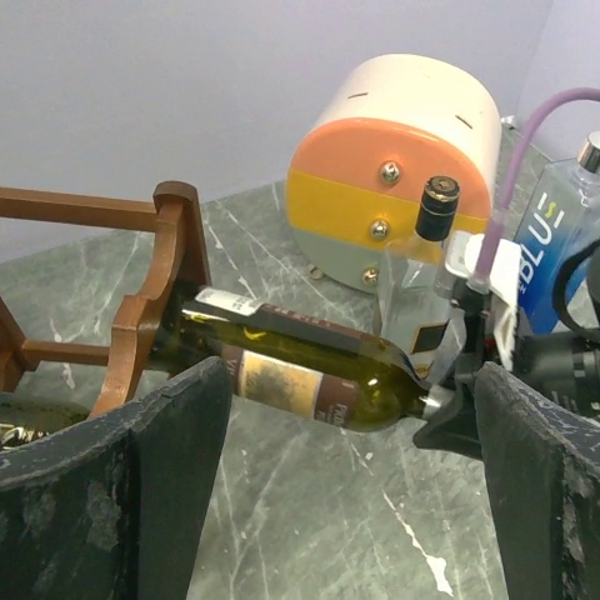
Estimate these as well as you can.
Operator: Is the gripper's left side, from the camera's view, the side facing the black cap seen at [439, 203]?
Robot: no
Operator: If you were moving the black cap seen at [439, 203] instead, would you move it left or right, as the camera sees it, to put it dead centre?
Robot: left
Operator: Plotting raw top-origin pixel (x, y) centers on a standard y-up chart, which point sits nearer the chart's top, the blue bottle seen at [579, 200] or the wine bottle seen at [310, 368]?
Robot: the wine bottle
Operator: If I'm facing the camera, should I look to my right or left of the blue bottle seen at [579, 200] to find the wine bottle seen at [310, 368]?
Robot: right
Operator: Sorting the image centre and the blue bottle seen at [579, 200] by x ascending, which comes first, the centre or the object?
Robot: the centre
